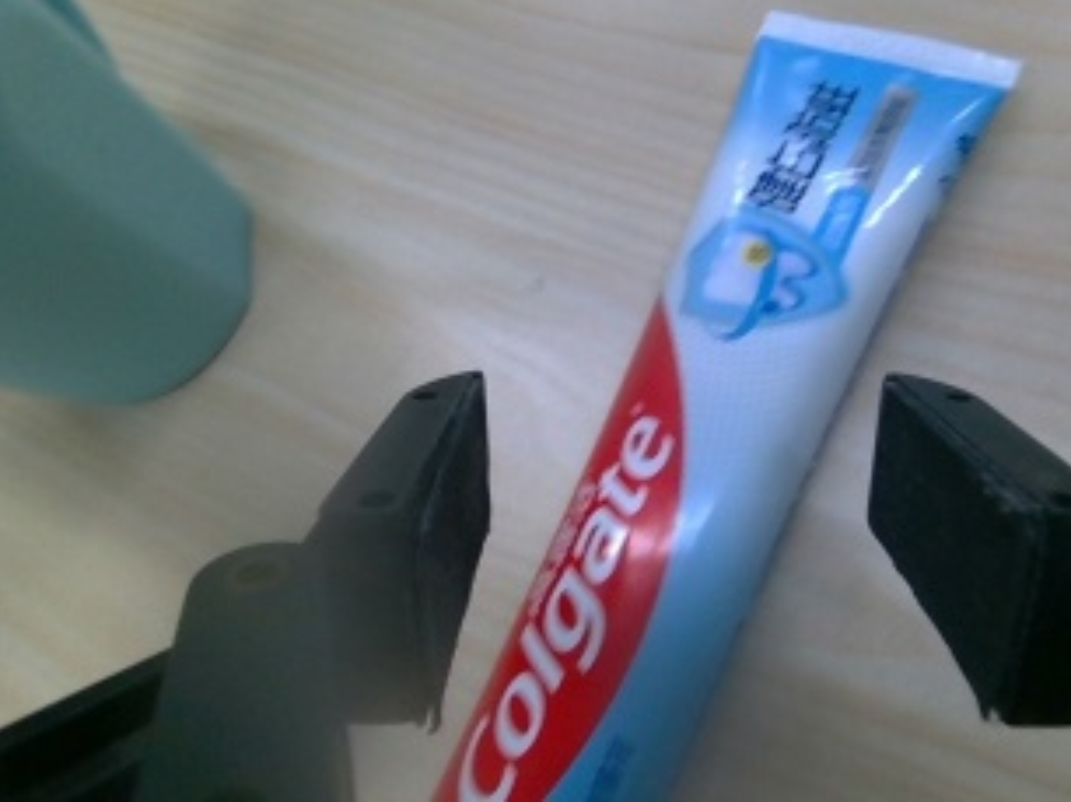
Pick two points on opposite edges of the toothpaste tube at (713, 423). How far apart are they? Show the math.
True span ≈ 3.7 cm
Endpoints: (626, 381), (806, 468)
Apparent span = sqrt((806 - 626)^2 + (468 - 381)^2) = 200 px
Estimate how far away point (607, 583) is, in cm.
12.7
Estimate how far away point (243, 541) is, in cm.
18.0
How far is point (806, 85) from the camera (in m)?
0.170
